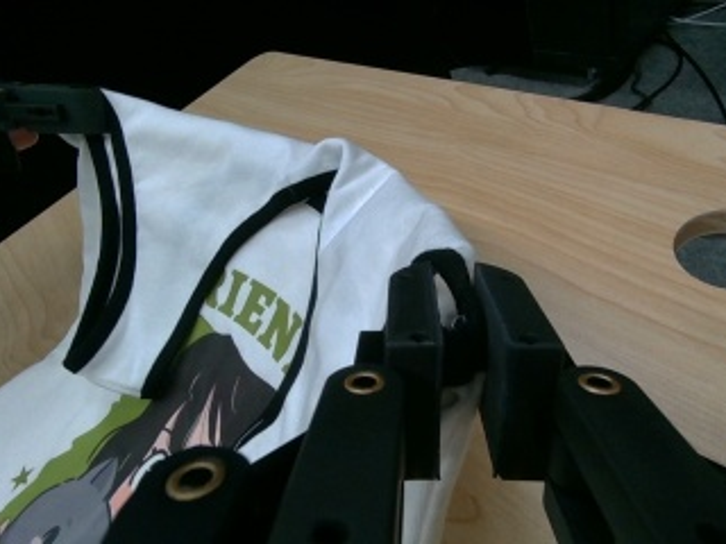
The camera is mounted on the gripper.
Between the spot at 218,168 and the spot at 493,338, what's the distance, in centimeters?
23
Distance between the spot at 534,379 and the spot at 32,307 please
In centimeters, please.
45
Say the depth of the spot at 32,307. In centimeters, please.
42
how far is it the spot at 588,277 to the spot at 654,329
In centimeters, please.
4
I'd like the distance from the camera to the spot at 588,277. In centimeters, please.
23
